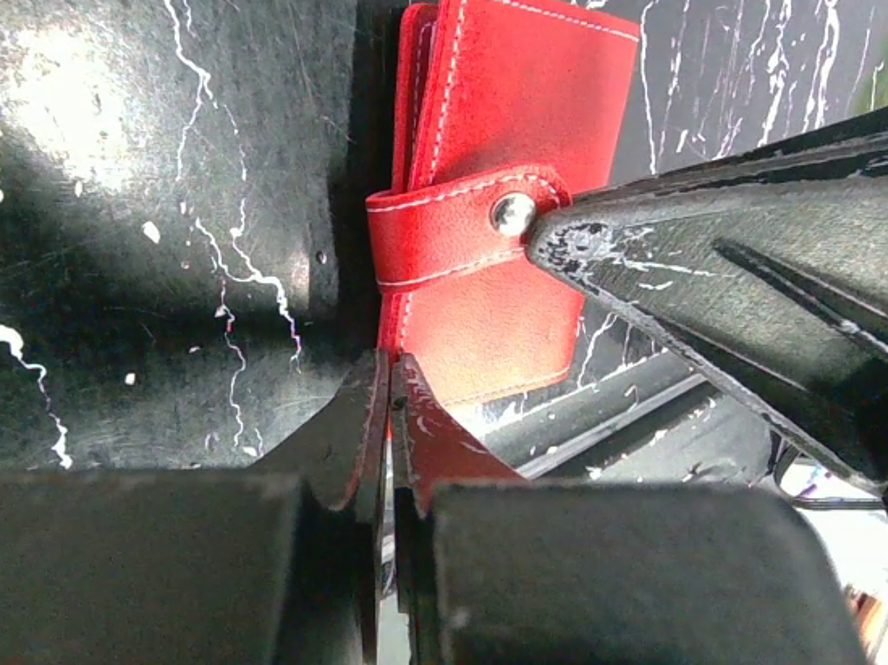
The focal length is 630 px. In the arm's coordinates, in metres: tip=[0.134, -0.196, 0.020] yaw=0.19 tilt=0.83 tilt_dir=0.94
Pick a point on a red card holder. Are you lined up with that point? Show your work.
Red card holder: pixel (513, 75)
Where the gripper would land if it went straight down: (353, 344)
Offset right in the image ≈ 0.028 m
Offset up in the image ≈ 0.065 m
Image right, in the arm's axes = (cos(yaw), sin(yaw)) = (cos(0.19), sin(0.19)) = (0.982, 0.189)
Image up, in the arm's axes = (-sin(yaw), cos(yaw)) = (-0.189, 0.982)
Move = offset right × image right + offset up × image up = 0.028 × (0.982, 0.189) + 0.065 × (-0.189, 0.982) = (0.015, 0.069) m
Goal = tip + move = (0.134, -0.196) + (0.015, 0.069) = (0.149, -0.127) m
Distance to move = √(0.015² + 0.069²) = 0.071 m
Lined up (within 0.02 m)? 0.071 ≥ 0.02, so no
